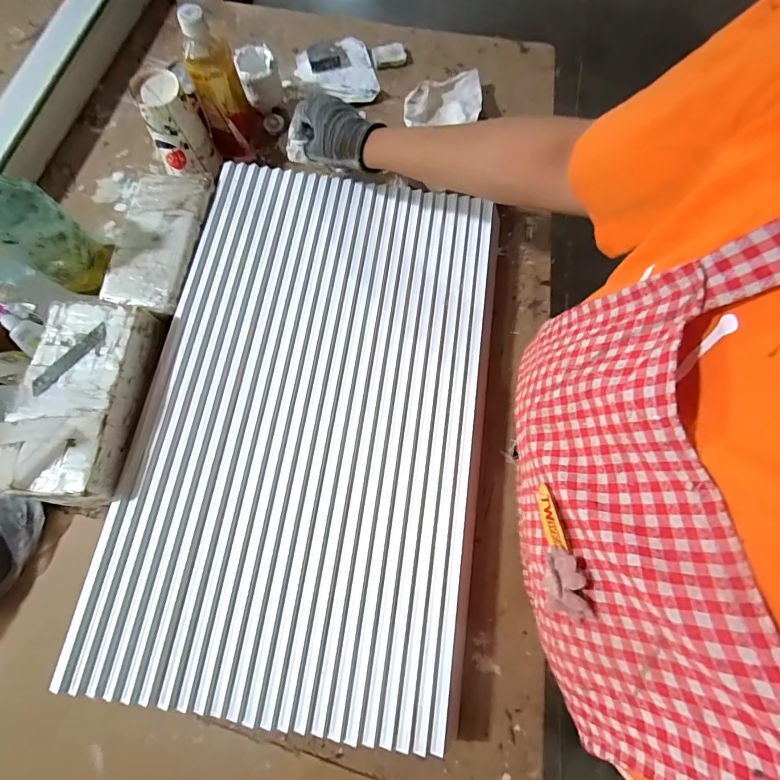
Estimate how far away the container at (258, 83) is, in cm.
65.1
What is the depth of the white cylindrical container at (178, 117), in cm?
59.3
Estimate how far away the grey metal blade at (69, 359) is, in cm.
47.2
